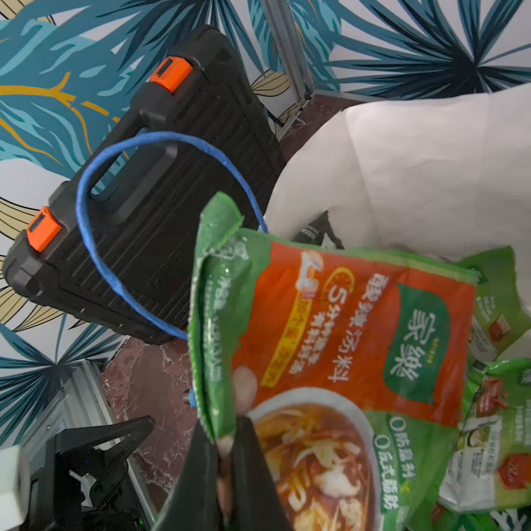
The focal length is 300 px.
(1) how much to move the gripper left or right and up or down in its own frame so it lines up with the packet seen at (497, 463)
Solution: Right 16.9 cm / down 10.2 cm
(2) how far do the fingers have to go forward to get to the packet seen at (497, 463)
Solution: 5.3 cm
